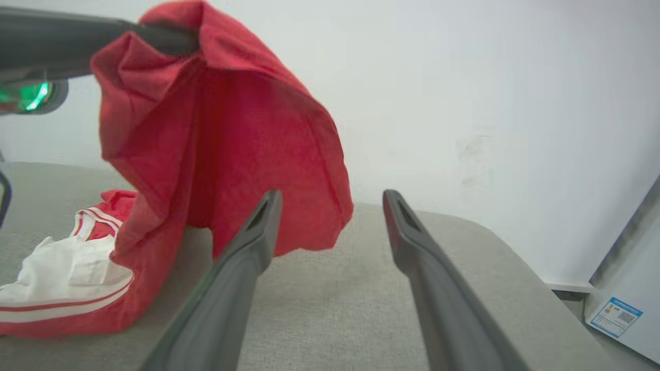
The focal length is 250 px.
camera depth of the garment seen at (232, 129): 17.1 cm.
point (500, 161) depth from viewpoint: 64.9 cm.
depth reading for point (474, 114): 60.9 cm.
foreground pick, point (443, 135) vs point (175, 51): Point (175, 51).
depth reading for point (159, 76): 11.9 cm.
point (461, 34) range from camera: 54.7 cm.
